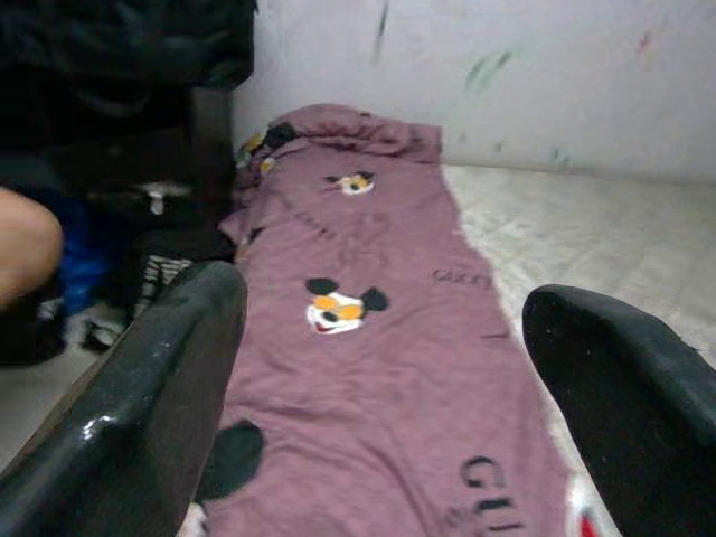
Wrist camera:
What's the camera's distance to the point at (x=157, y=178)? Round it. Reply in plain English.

Approximately 97 cm.

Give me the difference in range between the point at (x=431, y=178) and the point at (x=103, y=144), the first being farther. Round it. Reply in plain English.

25 cm more distance.

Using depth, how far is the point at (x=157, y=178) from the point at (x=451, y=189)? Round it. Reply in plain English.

Somewhere around 71 cm.

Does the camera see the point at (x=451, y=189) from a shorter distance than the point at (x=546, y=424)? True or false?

false

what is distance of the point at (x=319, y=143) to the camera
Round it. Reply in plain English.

I'd estimate 122 cm.

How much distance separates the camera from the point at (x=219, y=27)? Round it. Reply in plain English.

Estimated at 82 cm.

